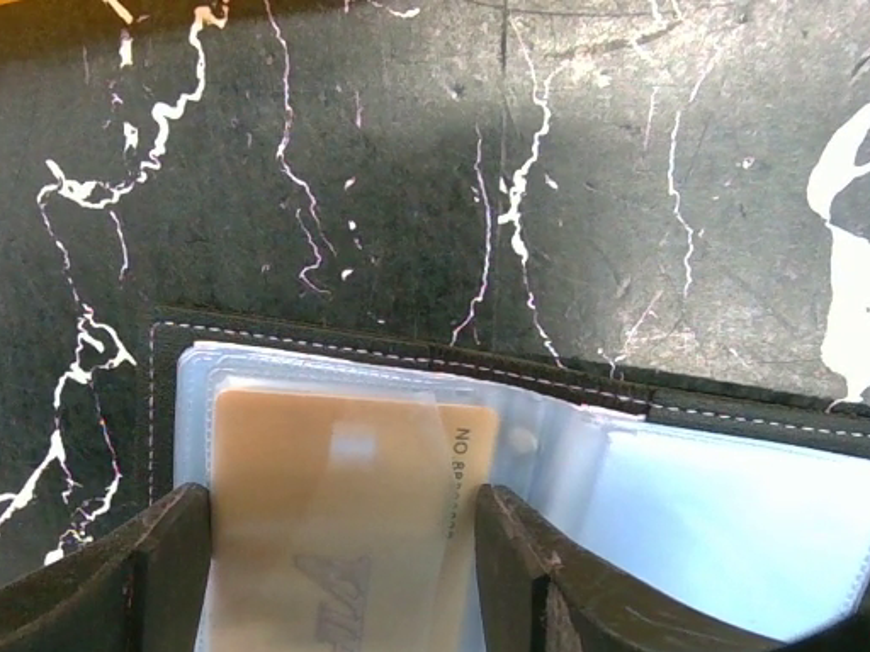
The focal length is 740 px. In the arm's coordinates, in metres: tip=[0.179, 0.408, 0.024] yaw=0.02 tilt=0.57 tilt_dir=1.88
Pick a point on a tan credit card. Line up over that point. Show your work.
Tan credit card: at (345, 479)
Where the gripper would land: (341, 502)
Error right in the image ≈ 0.001 m
Error up in the image ≈ 0.006 m
Image right, in the arm's axes = (cos(yaw), sin(yaw)) = (cos(0.02), sin(0.02)) = (1.000, 0.020)
Image up, in the arm's axes = (-sin(yaw), cos(yaw)) = (-0.020, 1.000)
Move = error right × image right + error up × image up = 0.001 × (1.000, 0.020) + 0.006 × (-0.020, 1.000) = (0.001, 0.006) m
New position = tip + move = (0.179, 0.408) + (0.001, 0.006) = (0.180, 0.414) m
Length of the move = √(0.001² + 0.006²) = 0.006 m
Lined up already (within 0.02 m)? 0.006 < 0.02, so yes
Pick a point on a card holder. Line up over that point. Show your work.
Card holder: at (751, 500)
Where the gripper would land: (341, 502)
Error right in the image ≈ 0.078 m
Error up in the image ≈ 0.003 m
Image right, in the arm's axes = (cos(yaw), sin(yaw)) = (cos(0.02), sin(0.02)) = (1.000, 0.020)
Image up, in the arm's axes = (-sin(yaw), cos(yaw)) = (-0.020, 1.000)
Move = error right × image right + error up × image up = 0.078 × (1.000, 0.020) + 0.003 × (-0.020, 1.000) = (0.078, 0.005) m
New position = tip + move = (0.179, 0.408) + (0.078, 0.005) = (0.257, 0.413) m
Length of the move = √(0.078² + 0.005²) = 0.078 m
Lined up already (within 0.02 m)? 0.078 ≥ 0.02, so no
